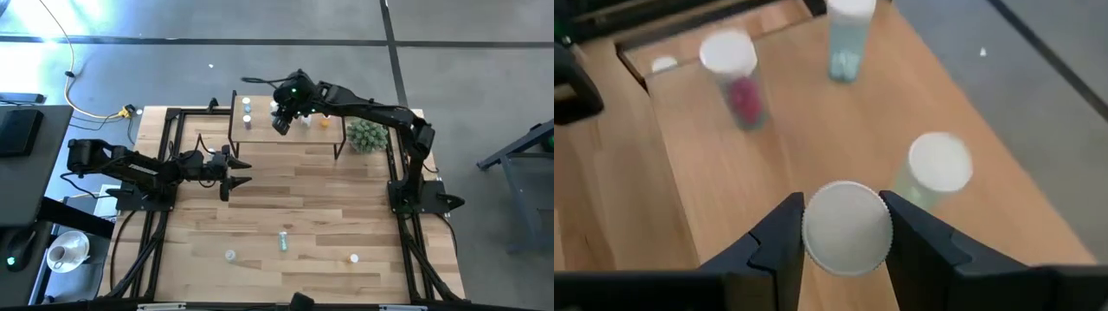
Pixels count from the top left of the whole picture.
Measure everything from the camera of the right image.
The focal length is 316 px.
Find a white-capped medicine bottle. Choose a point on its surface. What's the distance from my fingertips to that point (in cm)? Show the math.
Where the fingertips would meet: at (846, 203), depth ≈ 10.9 cm
White-capped medicine bottle: at (848, 228), depth ≈ 8.9 cm
Ahead = object depth − fingertip depth = 8.9 − 10.9 = -2.0 cm
Right of the fingertips ≈ -0.1 cm
Down from the fingertips ≈ 0.4 cm
Straight-line distance = √(ahead² + right² + down²) = √((-2.0)² + (-0.1)² + 0.4²) = 2.0 cm
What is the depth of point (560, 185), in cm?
33.8
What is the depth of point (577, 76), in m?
0.205
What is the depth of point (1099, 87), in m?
1.387
